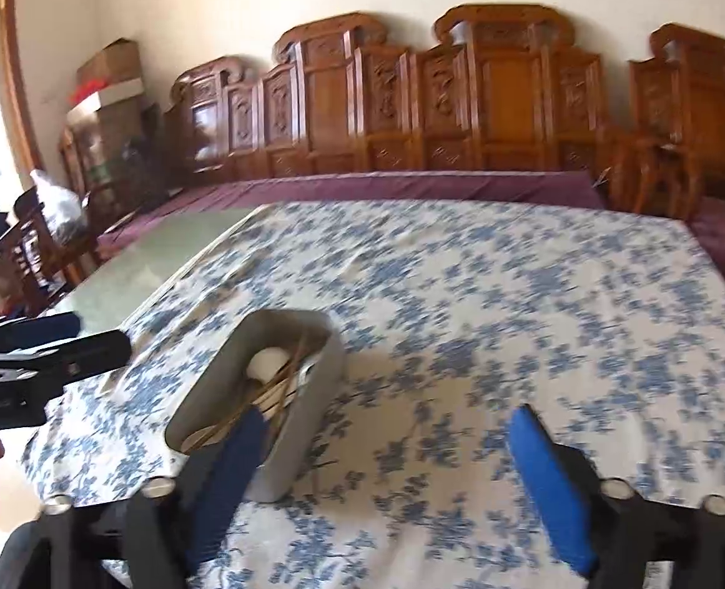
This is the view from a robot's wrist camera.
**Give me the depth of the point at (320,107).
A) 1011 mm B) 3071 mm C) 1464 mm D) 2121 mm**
C

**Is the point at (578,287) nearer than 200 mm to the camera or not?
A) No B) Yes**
A

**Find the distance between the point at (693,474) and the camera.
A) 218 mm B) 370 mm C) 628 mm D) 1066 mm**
A

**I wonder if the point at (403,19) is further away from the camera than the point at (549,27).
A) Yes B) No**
A

